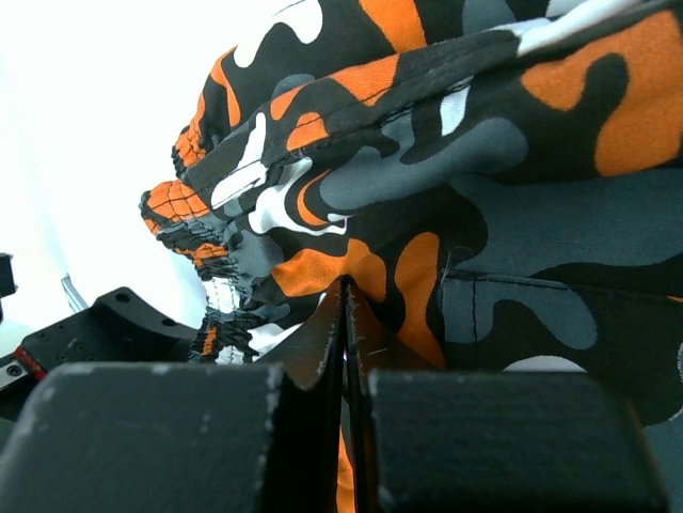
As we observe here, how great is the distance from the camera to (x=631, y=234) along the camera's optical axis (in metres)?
0.113

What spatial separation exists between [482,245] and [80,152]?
35.8 cm

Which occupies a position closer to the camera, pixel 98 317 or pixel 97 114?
pixel 98 317

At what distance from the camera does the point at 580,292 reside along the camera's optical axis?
12.3 centimetres

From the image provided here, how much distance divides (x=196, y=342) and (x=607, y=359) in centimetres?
20.2

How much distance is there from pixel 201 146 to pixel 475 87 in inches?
5.65

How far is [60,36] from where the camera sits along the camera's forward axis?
0.311 m

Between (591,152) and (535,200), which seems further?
(535,200)

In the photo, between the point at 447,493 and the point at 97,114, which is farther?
the point at 97,114

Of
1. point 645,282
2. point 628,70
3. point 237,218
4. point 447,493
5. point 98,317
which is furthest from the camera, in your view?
point 98,317

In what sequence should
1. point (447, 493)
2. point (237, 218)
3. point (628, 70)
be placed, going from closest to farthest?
1. point (447, 493)
2. point (628, 70)
3. point (237, 218)

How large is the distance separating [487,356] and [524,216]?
0.051m

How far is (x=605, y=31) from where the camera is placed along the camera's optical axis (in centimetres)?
8.2

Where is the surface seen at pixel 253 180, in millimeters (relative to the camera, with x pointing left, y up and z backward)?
(39, 26, -154)

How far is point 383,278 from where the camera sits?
0.533 feet

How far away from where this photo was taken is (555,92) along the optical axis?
0.282ft

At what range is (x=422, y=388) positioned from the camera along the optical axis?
39mm

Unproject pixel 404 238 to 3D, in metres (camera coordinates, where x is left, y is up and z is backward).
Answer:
(-0.016, 0.004, -0.152)

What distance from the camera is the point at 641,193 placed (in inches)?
4.25

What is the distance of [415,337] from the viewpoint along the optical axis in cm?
16.3

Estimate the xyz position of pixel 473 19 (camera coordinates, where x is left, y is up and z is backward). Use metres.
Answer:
(-0.033, 0.068, -0.125)

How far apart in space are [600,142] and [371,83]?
0.196 feet

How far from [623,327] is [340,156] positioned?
9.6 cm
